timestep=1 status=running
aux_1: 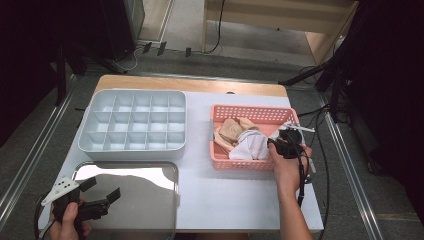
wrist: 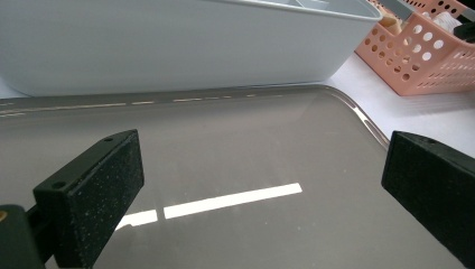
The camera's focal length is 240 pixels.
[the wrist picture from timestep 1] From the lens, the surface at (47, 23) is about 0.112 m away.
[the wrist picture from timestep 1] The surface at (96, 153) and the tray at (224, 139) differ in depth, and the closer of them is the surface at (96, 153).
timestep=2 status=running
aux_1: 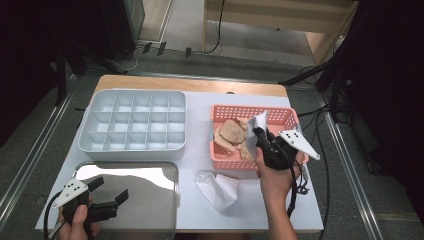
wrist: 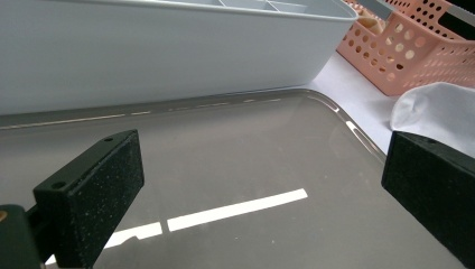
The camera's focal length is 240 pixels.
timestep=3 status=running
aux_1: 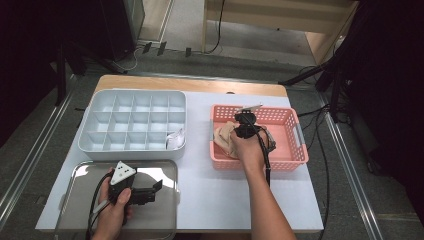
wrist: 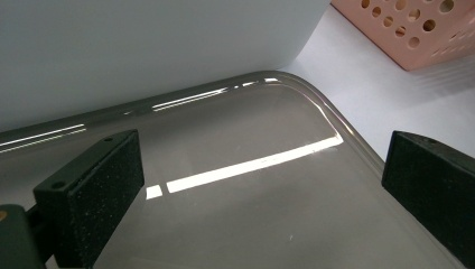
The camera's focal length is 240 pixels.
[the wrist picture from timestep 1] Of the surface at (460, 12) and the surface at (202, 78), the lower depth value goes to the surface at (202, 78).
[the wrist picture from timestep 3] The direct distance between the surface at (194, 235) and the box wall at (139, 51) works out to 0.079 m.
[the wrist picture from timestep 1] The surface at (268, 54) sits 0.192 m from the camera.
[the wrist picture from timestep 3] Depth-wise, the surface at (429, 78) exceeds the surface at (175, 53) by 0.105 m.
